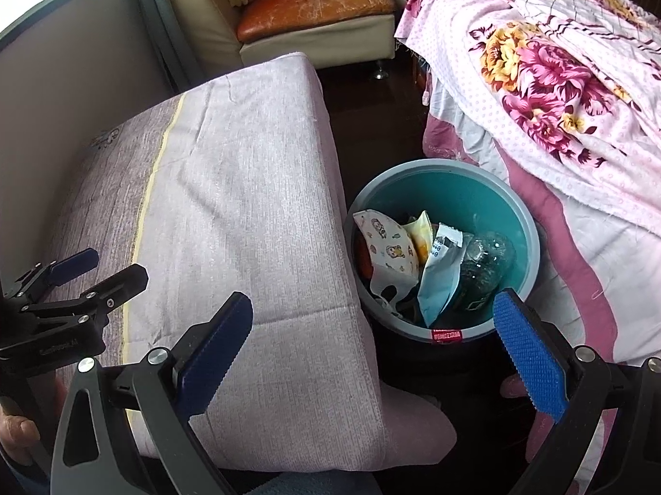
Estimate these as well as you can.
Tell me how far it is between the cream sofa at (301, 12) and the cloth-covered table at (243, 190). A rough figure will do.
97 cm
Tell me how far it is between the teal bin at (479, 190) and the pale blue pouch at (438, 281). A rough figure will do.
14 cm
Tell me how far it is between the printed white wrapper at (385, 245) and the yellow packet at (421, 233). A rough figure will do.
7 cm
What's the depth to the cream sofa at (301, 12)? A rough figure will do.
93 cm
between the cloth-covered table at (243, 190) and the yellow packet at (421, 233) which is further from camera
the yellow packet
